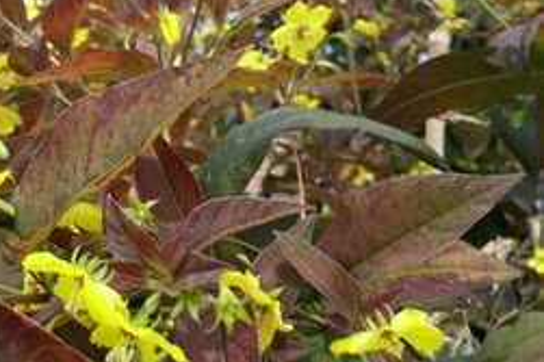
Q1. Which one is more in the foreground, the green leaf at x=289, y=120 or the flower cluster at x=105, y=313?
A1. flower cluster

